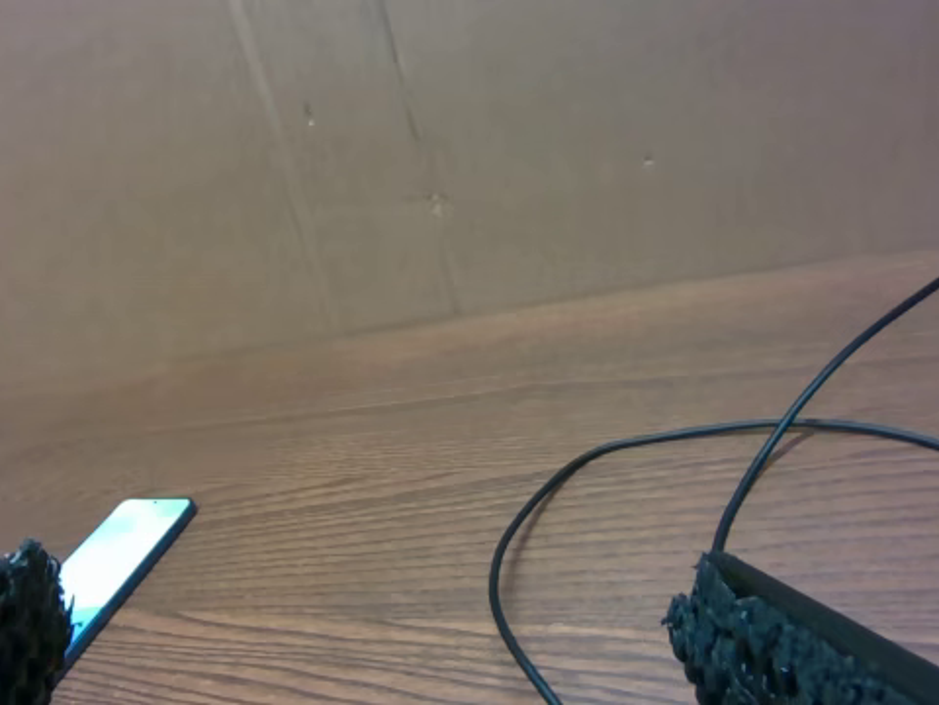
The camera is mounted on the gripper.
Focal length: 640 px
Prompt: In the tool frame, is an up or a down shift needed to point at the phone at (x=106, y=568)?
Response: Go down.

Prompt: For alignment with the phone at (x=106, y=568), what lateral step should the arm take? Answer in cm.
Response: Estimate: 19.1 centimeters to the left.

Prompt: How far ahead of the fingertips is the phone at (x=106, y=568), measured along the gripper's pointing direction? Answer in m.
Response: Close to 0.255 meters.

